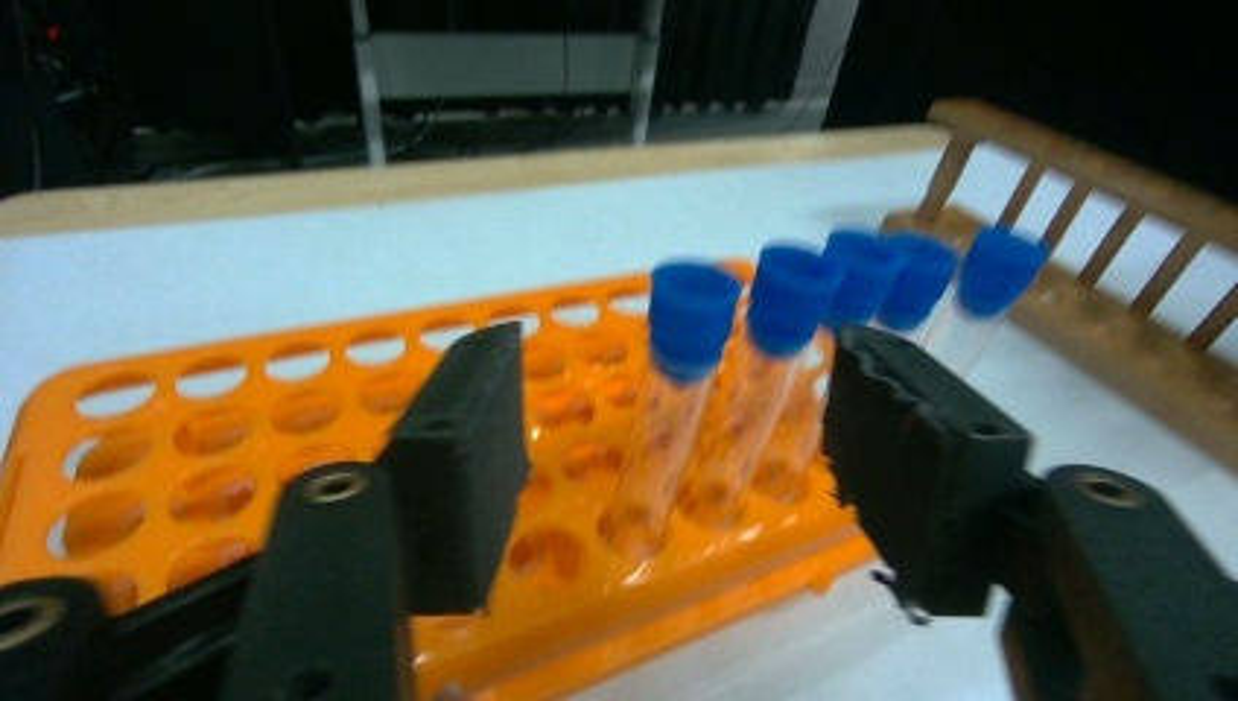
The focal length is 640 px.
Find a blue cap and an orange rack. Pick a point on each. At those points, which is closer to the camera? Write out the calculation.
Blue cap: at (693, 296), depth ≈ 11.1 cm
Orange rack: at (162, 445), depth ≈ 16.0 cm
Comparison: 11.1 < 16.0
Closer: blue cap
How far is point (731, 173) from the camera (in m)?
0.47
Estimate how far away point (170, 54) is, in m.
1.47
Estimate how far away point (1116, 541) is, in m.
0.06
